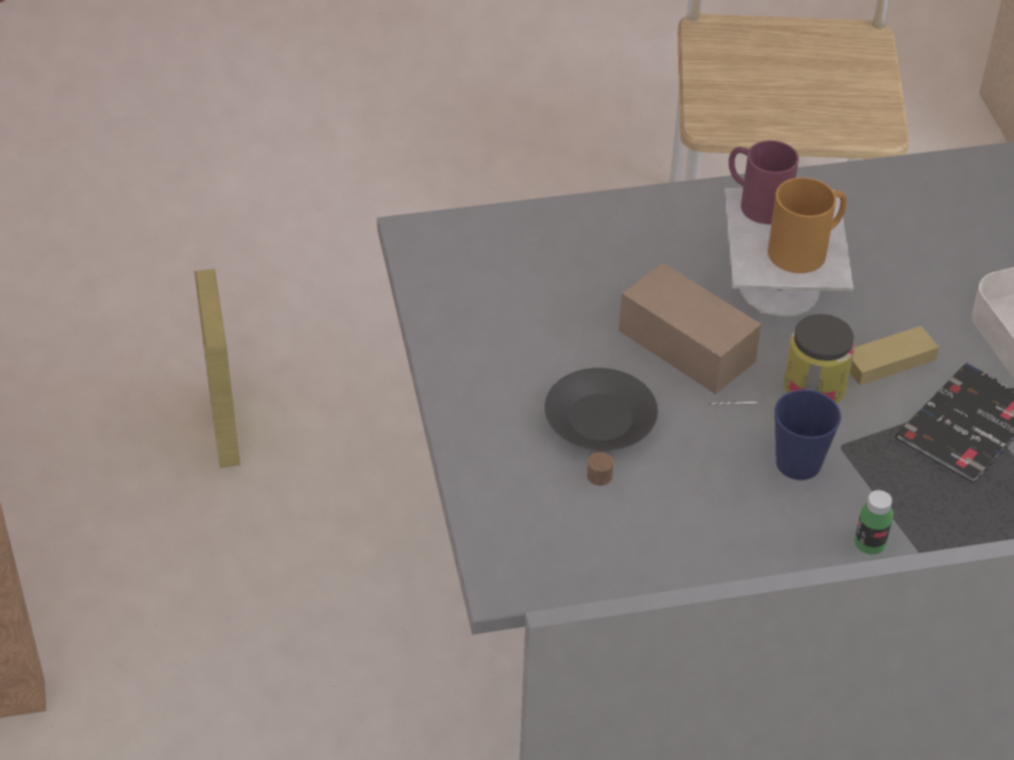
For this image, is the book @ (963,423) less than 1 m away from the camera? Return JSON. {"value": false}
How far off is the surface at (839,371) from whoever took this picture (meters)? Return JSON. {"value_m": 2.81}
Estimate the distance from the camera to the block @ (892,355). Answer in meters. Return JSON. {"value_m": 2.90}
distance from camera to the jar @ (820,356) (meters)? Return JSON. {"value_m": 2.79}
Measure the straight-line distance from the mug @ (763,176) to the jar @ (820,356). Answer in meters. Return JSON. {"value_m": 0.29}
Quick one: depth of the surface at (593,481) (meters)? Return JSON. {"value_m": 2.75}
Which one is more distant from the lens: the surface at (640,170) or the mug @ (763,176)? Return JSON. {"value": "surface at (640,170)"}
Estimate the distance from the camera to the surface at (806,469). Answer in meters. Return JSON. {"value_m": 2.75}
